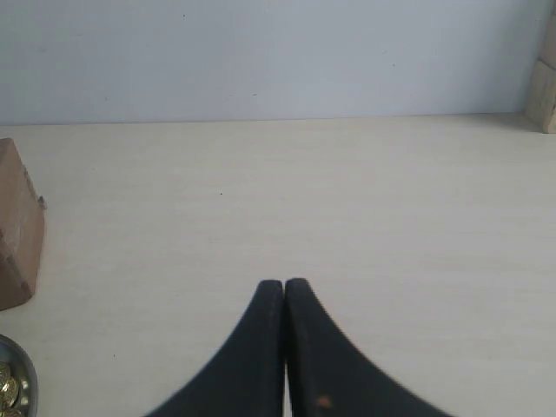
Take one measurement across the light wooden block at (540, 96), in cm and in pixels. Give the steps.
Physical span ≈ 9.0 cm
Edges: (540, 61), (540, 127)
Span in pixels = 127 - 61 = 66 px
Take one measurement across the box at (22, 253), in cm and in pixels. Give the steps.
Physical span ≈ 13.6 cm
Edges: (22, 163), (22, 302)
Span in pixels = 302 - 163 = 139 px
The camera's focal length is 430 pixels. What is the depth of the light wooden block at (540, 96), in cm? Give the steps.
Distance from the camera = focal length · physical span / span in pixels = 430 · 9.0 / 66 = 58.6 cm
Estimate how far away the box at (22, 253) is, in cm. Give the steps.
Distance from the camera = focal length · physical span / span in pixels = 430 · 13.6 / 139 = 42.1 cm
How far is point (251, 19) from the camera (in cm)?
60.0
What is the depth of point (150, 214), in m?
0.481
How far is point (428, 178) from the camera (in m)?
0.513
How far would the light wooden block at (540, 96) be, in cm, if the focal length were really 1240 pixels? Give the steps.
Distance from the camera = focal length · physical span / span in pixels = 1240 · 9.0 / 66 = 169.1 cm
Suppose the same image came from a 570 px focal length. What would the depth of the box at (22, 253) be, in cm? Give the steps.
Distance from the camera = focal length · physical span / span in pixels = 570 · 13.6 / 139 = 55.8 cm
